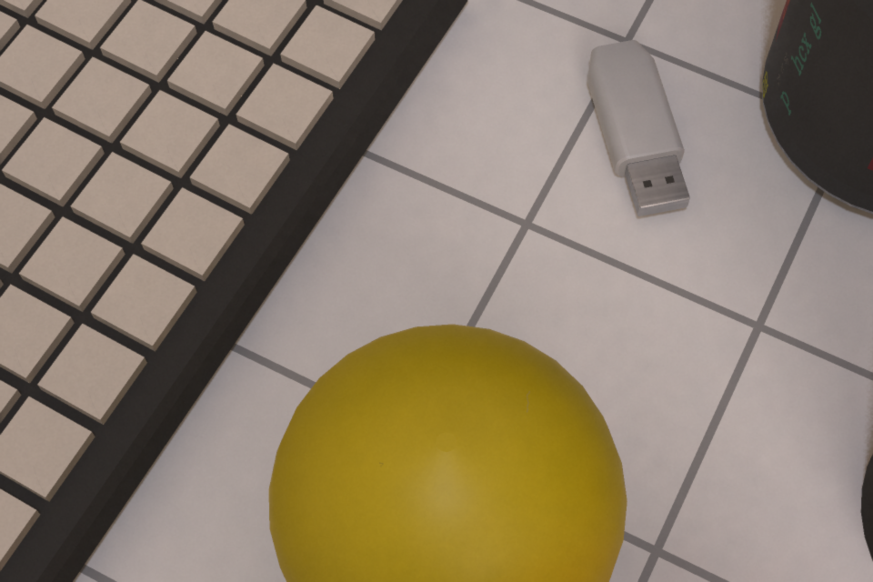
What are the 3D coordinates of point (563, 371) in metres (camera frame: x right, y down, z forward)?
(0.023, 0.015, 0.261)

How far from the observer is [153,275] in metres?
0.31

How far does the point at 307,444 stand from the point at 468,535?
0.113 feet

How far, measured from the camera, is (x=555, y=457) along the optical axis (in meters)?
0.24

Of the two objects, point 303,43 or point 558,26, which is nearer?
point 303,43

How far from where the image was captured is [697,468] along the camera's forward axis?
303 millimetres

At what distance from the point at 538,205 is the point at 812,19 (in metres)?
0.07

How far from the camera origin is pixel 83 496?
28.8 cm

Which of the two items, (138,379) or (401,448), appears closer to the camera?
(401,448)

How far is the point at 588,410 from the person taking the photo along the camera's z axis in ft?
0.83

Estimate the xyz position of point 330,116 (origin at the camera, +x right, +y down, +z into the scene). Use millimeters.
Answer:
(-24, -40, 326)

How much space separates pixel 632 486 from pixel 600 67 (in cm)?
10.1

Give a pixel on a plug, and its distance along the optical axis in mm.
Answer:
(638, 125), 330 mm

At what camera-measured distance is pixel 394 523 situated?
23.4 cm

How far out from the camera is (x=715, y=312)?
319 millimetres

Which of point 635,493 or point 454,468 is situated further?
point 635,493

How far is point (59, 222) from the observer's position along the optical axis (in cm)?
31.2

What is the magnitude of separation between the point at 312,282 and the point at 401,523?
0.332ft
